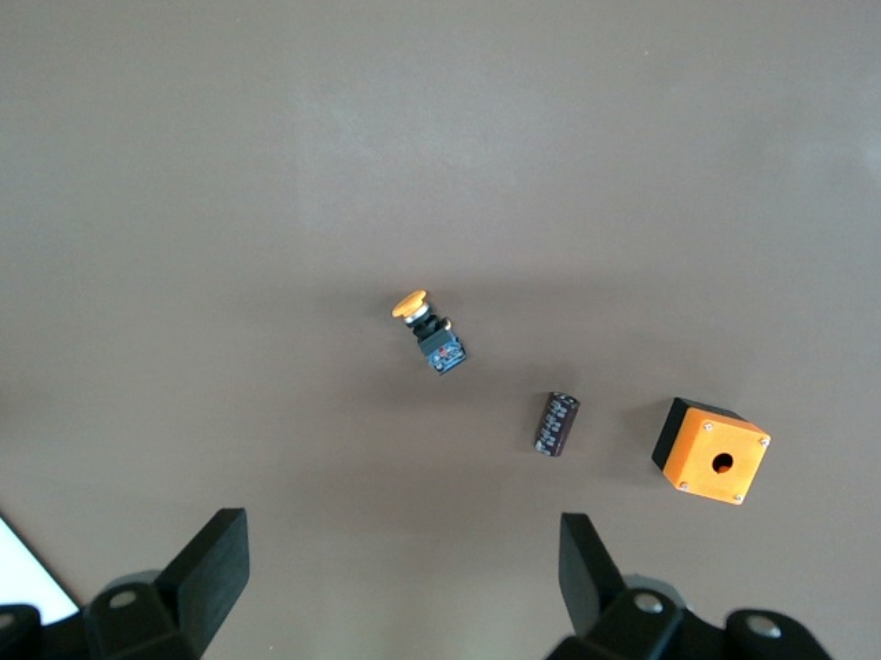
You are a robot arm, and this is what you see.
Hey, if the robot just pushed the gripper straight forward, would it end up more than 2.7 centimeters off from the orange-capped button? No
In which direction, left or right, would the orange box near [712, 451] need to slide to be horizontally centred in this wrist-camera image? Left
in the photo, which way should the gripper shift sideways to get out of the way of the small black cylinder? Left
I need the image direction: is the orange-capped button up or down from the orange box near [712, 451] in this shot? Up
